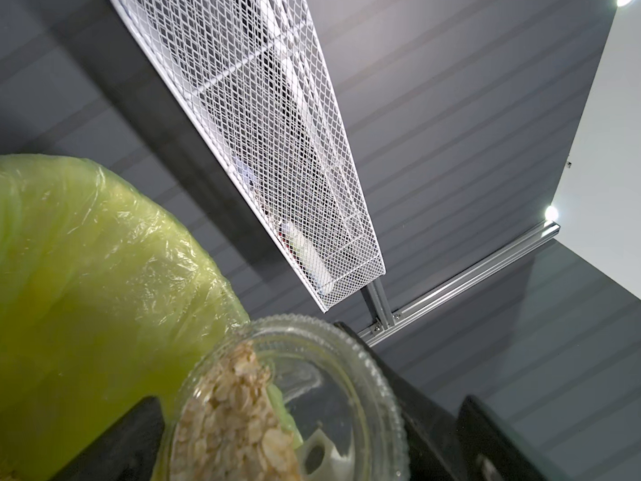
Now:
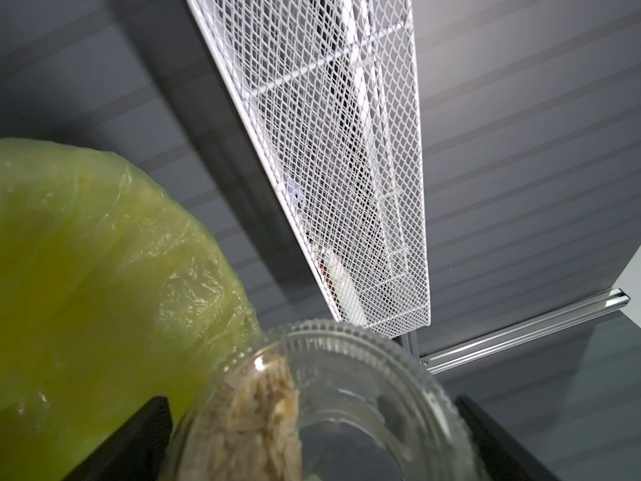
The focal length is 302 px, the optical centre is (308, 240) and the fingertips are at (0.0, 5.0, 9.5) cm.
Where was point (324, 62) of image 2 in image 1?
[254, 57]
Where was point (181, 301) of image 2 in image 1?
[162, 280]
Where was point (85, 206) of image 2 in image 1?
[72, 203]
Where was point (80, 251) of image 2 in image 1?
[72, 243]
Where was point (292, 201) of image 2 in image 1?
[244, 180]
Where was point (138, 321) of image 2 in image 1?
[128, 302]
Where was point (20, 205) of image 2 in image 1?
[30, 203]
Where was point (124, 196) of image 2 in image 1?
[101, 193]
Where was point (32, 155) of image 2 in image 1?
[30, 164]
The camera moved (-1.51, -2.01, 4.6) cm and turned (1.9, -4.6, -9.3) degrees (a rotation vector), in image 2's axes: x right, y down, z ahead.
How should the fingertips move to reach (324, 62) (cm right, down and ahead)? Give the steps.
Same point in image 1: (254, 57)
Lens distortion: small, but non-square pixels can throw off triangulation
Depth ≈ 16.8 cm
Right of the camera ≈ 0.9 cm
Down from the camera ≈ -9.3 cm
From the fingertips = (right, down, depth) - fingertips = (0.9, -9.3, 16.8) - (0.0, 5.0, 9.5) = (0.9, -14.3, 7.3) cm
Between the fingers? no
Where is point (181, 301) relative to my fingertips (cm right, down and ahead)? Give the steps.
Same point in image 1: (162, 280)
Lens distortion: small
With the camera's turn undone = (162, 280) rotated by (-1.9, 4.6, 9.3) degrees = (185, 267)
Shift in y = 267 - 301 = -34 px
Pixels from centre = 267 - 240 = 27 px
Depth = (focal length · move down - pixels from centre · move ahead) / shift = (302 · (-2.01) - 27 · 4.6) / (-34) = (-607.02 - 124.2) / (-34) = -731.22 / (-34) = 21.5 cm
Right of the camera ≈ -9.1 cm
Down from the camera ≈ 4.0 cm
From the fingertips = (right, down, depth) - fingertips = (-9.1, 4.0, 21.5) - (0.0, 5.0, 9.5) = (-9.1, -1.0, 12.0) cm
Between the fingers? no
